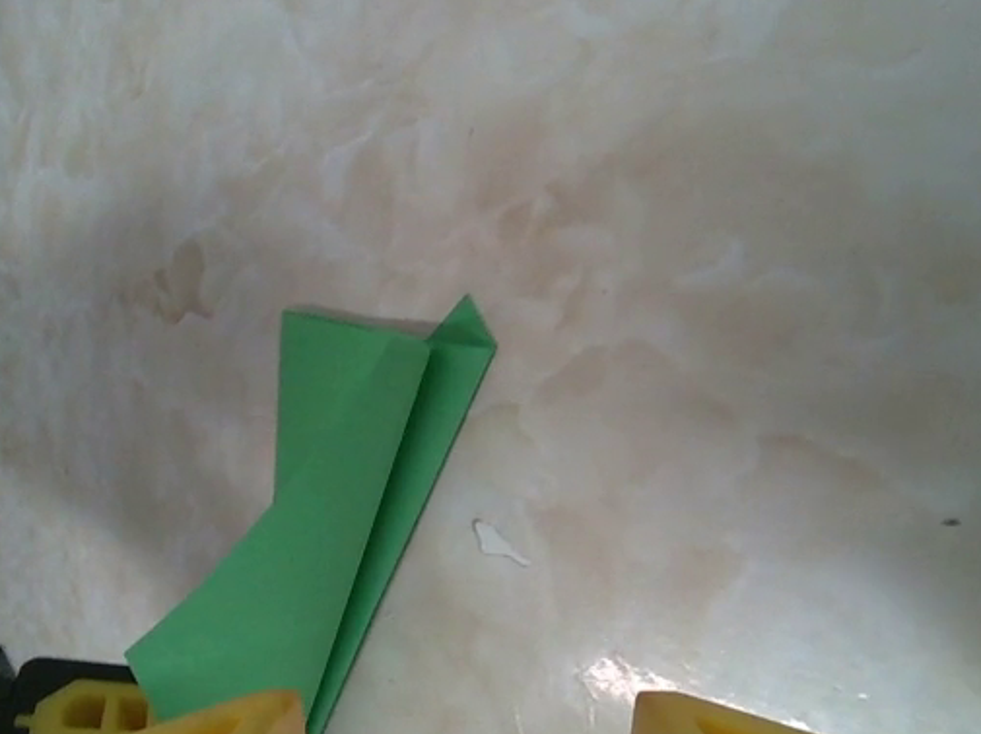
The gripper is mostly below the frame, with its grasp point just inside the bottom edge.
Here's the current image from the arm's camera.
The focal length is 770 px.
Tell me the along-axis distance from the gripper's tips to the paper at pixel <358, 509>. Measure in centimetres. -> 8.9 cm.
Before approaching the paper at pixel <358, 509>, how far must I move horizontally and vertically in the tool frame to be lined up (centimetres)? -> Left 2.6 cm / down 2.2 cm.
